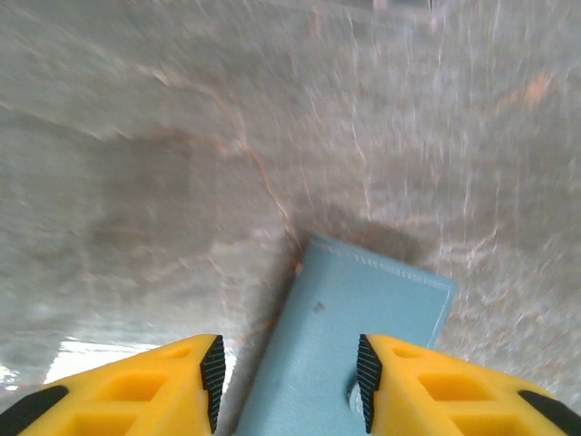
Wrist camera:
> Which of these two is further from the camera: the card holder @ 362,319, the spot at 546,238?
spot at 546,238
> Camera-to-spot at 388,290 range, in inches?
5.5
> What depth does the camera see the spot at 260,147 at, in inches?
5.2
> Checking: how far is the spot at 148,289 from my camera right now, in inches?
5.0
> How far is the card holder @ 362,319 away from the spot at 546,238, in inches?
5.4
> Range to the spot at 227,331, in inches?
5.5
